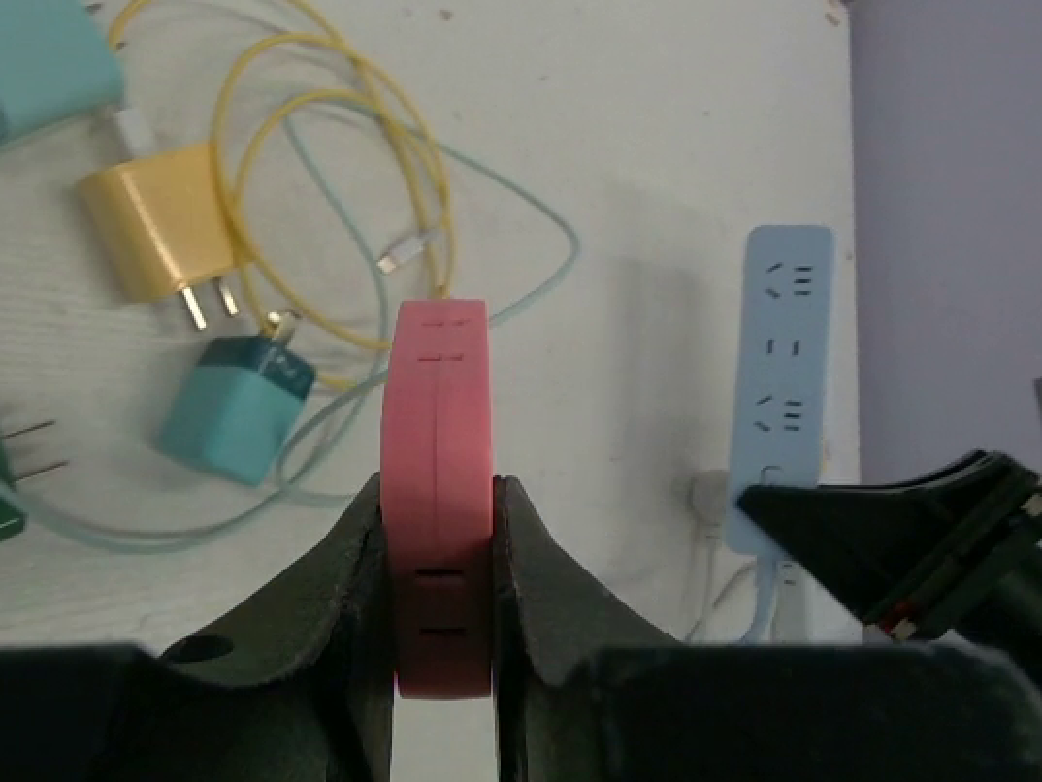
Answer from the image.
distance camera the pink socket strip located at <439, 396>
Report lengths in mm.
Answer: ~122 mm
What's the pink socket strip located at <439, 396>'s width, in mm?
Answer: ~17 mm
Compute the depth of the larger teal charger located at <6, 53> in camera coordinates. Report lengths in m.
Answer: ~0.199 m
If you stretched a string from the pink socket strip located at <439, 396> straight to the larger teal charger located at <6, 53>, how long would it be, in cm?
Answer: ~16.8 cm
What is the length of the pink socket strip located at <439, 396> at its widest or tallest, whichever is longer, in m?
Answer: ~0.069 m
